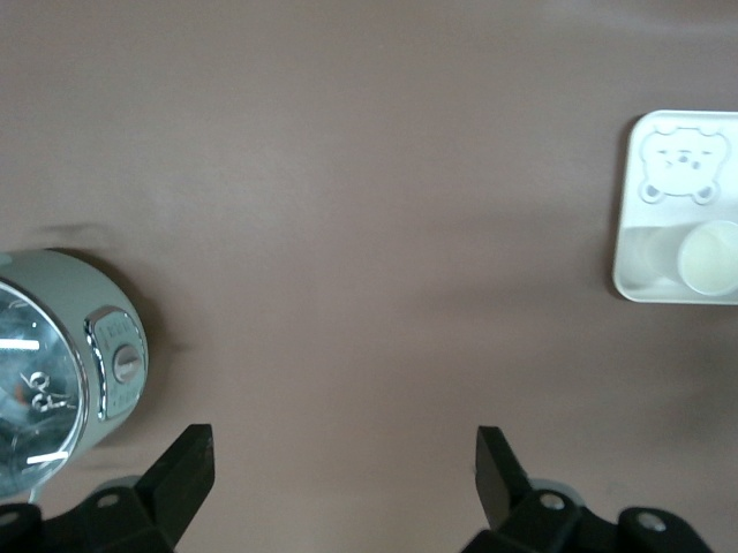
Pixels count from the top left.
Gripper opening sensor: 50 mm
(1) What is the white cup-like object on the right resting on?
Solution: A white tray with a bear design
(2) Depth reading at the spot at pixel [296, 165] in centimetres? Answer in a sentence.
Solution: Its depth is about 53 cm.
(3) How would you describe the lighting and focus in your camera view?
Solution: The lighting is fairly dim with soft shadows, and the image is slightly soft.
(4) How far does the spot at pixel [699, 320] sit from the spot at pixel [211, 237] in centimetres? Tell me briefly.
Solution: roughly 61 cm
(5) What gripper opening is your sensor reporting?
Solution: 50 mm
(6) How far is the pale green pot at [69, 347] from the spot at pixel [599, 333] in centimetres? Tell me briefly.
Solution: Around 59 cm, point to point.
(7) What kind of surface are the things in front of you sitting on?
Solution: A plain, smooth greyish-brown surface
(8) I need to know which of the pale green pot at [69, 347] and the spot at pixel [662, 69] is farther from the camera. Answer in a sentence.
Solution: That would be the spot at pixel [662, 69].
